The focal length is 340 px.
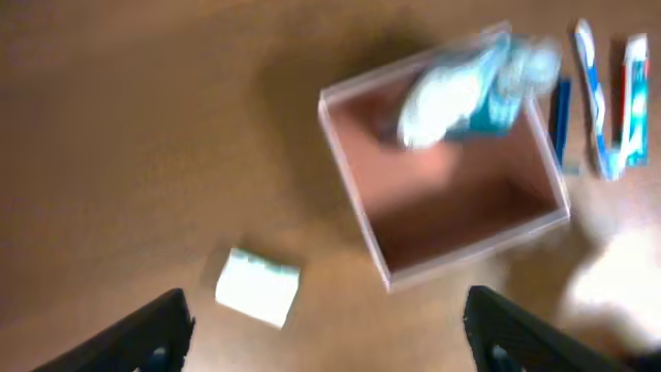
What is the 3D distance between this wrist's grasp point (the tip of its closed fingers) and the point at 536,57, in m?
0.231

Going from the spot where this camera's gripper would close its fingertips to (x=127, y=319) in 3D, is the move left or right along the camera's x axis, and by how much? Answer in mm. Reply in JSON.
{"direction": "left", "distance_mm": 44}

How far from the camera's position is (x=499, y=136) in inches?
15.19

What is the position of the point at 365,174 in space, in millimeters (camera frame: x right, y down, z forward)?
(40, -15, 408)

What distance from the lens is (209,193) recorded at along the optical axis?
15.97 inches

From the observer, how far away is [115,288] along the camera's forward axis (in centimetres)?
40.9

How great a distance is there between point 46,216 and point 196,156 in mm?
198

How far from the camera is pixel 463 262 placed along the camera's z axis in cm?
41.6

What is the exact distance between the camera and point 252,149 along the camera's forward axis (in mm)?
404

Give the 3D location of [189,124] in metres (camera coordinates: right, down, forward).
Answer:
(-0.172, -0.075, 0.401)

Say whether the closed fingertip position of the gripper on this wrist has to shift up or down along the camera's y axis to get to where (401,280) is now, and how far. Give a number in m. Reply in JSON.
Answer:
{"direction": "down", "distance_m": 0.058}

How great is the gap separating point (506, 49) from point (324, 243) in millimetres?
275

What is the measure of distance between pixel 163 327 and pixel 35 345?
1.614 feet

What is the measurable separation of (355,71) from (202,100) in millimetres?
186

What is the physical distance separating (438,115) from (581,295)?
338 millimetres

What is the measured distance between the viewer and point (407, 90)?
0.380 meters

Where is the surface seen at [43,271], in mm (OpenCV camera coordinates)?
(-354, 103, 407)

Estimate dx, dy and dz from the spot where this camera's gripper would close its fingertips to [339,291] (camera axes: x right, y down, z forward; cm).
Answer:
(0.9, 9.6, 32.0)

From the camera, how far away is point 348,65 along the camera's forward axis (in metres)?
0.402

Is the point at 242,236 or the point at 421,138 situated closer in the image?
the point at 421,138

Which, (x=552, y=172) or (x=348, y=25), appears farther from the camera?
(x=348, y=25)

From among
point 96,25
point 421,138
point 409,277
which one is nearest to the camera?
point 421,138

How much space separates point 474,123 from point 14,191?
1.720 ft

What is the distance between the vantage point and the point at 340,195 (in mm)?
409

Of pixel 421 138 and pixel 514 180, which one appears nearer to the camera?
pixel 421 138

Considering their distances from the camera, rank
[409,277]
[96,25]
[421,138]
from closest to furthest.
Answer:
[421,138]
[409,277]
[96,25]

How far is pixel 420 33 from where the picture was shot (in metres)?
0.401
